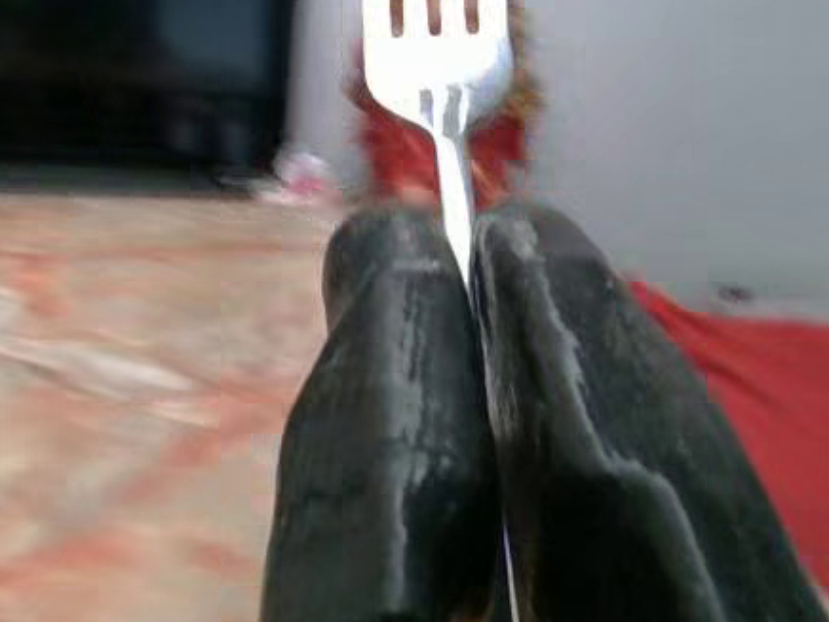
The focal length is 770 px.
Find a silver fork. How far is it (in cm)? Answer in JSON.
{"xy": [442, 80], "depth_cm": 11.8}
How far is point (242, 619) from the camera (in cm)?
29.9
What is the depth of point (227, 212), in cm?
85.1
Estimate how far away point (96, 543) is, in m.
0.33
